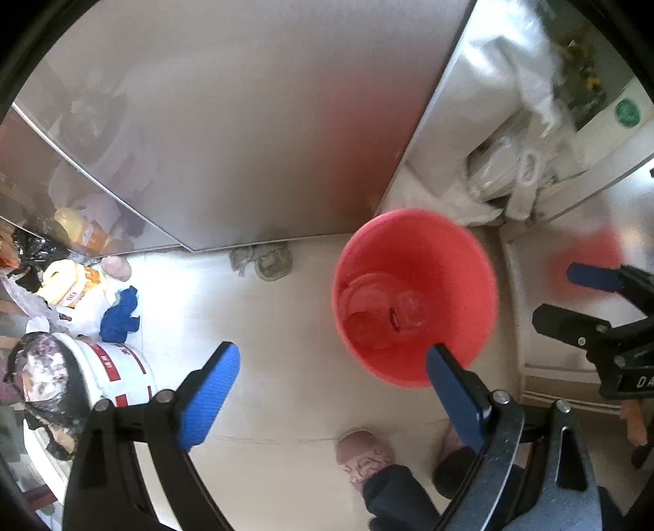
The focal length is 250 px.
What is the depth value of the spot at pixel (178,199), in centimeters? 27.5cm
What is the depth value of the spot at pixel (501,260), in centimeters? 55.7cm
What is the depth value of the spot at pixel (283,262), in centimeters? 53.7cm
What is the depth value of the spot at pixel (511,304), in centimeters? 53.5cm
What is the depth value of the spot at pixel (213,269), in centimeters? 53.1cm
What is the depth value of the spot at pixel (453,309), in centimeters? 36.9cm
